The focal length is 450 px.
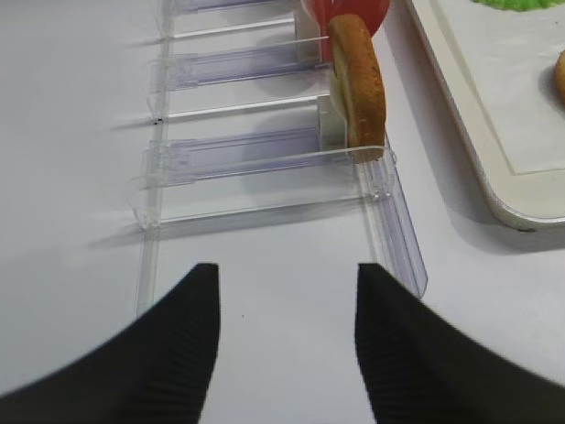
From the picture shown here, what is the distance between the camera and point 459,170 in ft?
1.07

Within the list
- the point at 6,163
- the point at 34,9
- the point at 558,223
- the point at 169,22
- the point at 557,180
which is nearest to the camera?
the point at 558,223

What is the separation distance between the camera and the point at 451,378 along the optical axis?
0.220ft

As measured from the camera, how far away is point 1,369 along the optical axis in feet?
0.94

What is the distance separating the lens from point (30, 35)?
46.4 centimetres

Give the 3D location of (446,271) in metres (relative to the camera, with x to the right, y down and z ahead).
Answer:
(0.105, 0.038, 0.289)

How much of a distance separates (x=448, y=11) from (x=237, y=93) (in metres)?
0.21

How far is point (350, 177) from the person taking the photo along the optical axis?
13.10 inches

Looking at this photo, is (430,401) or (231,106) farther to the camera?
(231,106)

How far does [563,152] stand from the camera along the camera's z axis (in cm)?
32.5

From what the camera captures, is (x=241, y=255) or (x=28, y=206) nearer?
(x=241, y=255)

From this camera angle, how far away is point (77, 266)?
317 mm

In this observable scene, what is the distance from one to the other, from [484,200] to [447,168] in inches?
1.37

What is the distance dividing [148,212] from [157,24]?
0.23 metres

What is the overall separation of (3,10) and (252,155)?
36.5 centimetres

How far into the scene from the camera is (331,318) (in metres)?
0.28

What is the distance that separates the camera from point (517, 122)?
0.34 m

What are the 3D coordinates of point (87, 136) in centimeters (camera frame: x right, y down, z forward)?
(-16.5, -6.4, 38.1)

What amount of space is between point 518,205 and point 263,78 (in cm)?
23.1

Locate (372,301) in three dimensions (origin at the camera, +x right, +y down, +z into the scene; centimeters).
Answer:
(2.0, 2.0, 10.2)

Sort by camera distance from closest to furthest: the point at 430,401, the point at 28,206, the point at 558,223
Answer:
1. the point at 430,401
2. the point at 558,223
3. the point at 28,206

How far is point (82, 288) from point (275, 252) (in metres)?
0.13

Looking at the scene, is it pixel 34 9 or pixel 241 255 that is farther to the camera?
pixel 34 9
